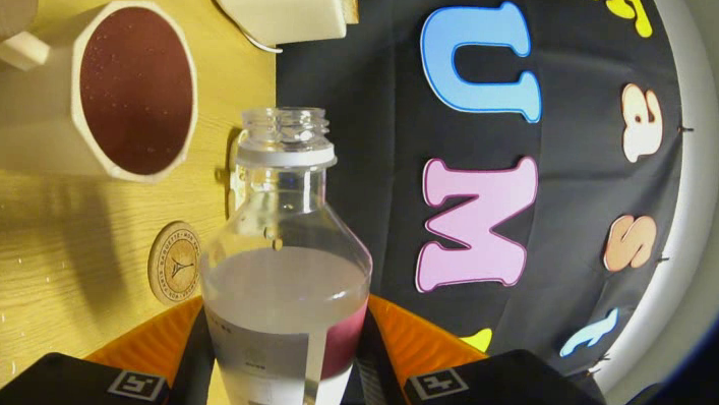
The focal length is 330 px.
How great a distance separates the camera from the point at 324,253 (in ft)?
0.341

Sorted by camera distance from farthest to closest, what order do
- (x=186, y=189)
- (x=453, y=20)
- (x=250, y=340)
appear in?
(x=453, y=20), (x=186, y=189), (x=250, y=340)

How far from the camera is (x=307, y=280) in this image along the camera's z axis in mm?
98

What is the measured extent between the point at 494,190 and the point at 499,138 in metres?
0.134

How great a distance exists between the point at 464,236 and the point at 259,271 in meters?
0.710

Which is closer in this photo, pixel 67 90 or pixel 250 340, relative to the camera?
pixel 67 90

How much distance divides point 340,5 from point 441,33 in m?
0.381

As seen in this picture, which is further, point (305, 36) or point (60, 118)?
point (305, 36)

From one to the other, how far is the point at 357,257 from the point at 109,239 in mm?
177

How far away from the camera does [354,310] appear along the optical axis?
0.353 ft

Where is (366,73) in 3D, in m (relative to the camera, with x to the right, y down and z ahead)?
(0.024, -0.318, 0.680)

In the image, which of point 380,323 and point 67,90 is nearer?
point 67,90

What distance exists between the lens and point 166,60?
118 mm

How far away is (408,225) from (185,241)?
54.3 cm

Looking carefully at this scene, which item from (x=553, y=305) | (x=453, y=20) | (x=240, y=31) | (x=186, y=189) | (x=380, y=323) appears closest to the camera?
(x=380, y=323)

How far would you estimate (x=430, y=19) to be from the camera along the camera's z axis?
2.160 feet

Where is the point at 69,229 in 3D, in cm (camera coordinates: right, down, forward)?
(-17.2, 2.7, 14.6)

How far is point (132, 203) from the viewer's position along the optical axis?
20.5cm

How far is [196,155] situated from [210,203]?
58mm

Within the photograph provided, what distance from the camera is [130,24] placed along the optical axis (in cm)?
9.0

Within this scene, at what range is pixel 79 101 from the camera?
2.43 inches

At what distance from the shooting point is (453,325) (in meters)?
0.795

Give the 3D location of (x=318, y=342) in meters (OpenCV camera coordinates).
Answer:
(-0.011, 0.053, 0.100)
